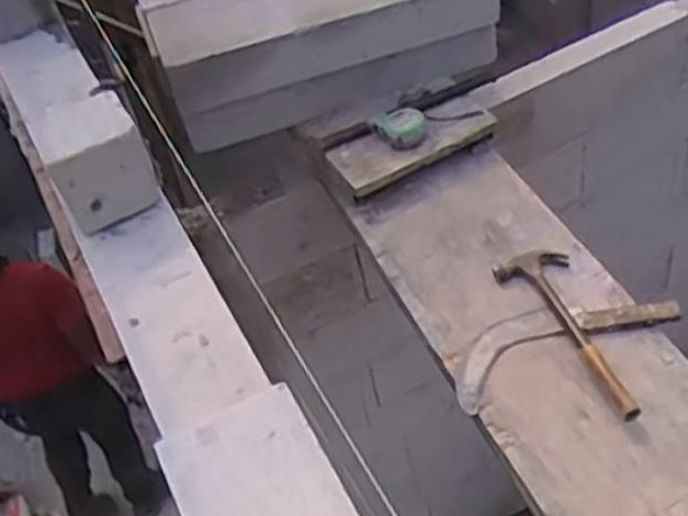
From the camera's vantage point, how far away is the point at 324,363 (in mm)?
2193

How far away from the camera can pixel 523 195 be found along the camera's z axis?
1547 mm

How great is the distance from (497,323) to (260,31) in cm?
72.3

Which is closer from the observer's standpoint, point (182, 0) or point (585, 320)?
point (585, 320)

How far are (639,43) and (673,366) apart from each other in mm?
1021

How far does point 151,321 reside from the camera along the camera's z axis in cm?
85.7

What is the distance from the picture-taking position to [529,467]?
3.854 ft

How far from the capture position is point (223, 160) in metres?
1.708

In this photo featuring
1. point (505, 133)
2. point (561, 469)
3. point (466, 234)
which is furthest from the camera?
point (505, 133)

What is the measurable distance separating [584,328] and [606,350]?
5.0cm

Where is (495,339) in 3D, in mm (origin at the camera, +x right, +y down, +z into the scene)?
(234, 127, 1328)

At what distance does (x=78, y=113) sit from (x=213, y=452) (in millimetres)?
439

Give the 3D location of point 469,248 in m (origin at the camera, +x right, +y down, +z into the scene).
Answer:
(0.212, -0.016, 1.464)

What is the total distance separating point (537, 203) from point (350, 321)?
0.711m

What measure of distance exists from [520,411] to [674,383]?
0.221m

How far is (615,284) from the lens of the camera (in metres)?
1.349

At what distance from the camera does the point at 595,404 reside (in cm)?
122.2

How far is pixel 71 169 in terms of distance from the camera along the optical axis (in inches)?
35.53

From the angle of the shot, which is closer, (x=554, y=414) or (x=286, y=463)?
(x=286, y=463)

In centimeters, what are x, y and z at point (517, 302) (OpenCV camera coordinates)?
(27.6, 7.1, 136.5)

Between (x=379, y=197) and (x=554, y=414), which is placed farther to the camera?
(x=379, y=197)

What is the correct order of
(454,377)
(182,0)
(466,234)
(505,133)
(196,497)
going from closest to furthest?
(196,497), (454,377), (466,234), (182,0), (505,133)

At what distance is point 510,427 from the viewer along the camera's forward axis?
4.002ft
